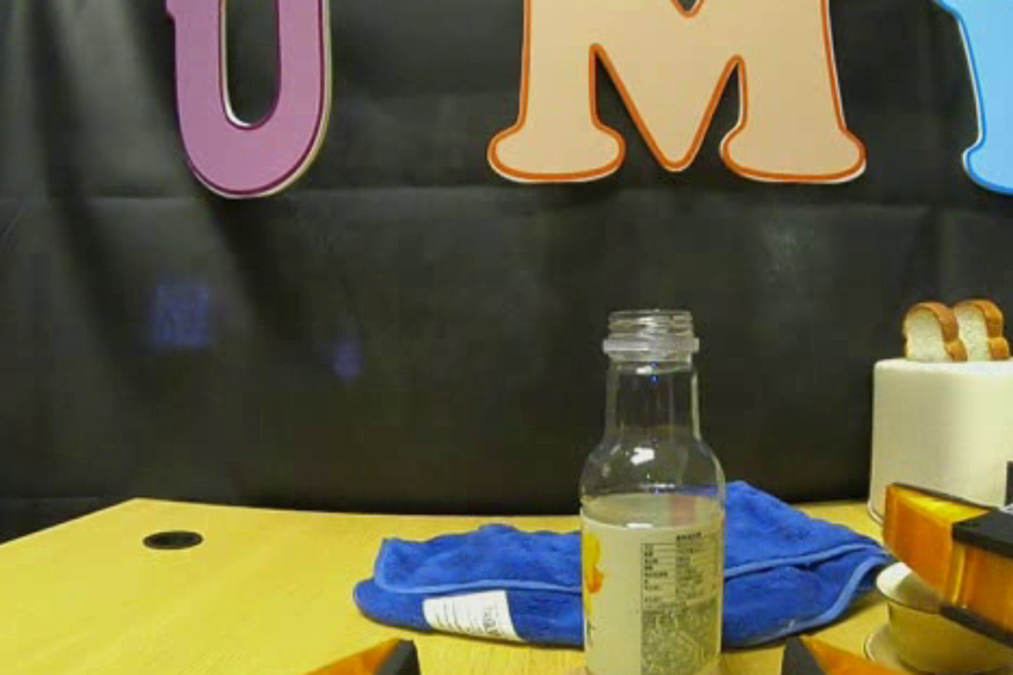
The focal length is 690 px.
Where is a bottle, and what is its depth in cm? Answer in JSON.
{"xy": [650, 483], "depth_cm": 25.4}
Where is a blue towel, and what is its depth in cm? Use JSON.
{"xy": [485, 580], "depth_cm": 38.9}
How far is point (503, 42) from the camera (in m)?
0.566
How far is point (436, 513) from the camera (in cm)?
64.2
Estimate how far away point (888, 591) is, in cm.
27.6
